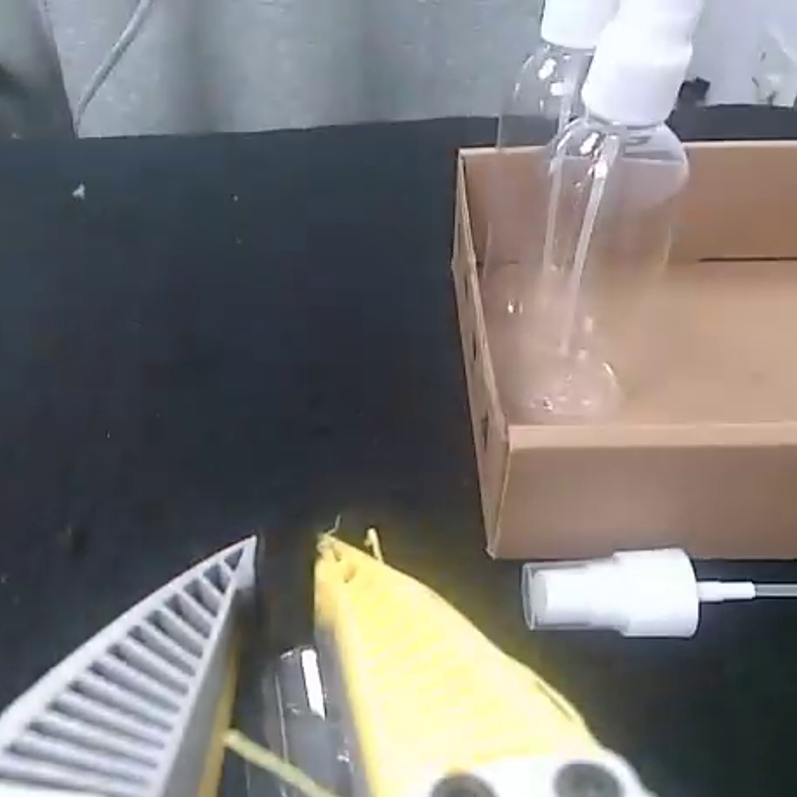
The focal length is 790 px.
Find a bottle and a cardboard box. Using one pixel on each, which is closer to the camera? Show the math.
Bottle: pixel (615, 164), depth ≈ 21.6 cm
Cardboard box: pixel (770, 441), depth ≈ 19.3 cm
Compare the depths: 19.3 < 21.6
Closer: cardboard box
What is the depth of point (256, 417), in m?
0.289
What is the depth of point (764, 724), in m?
0.197
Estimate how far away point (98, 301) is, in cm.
34.9
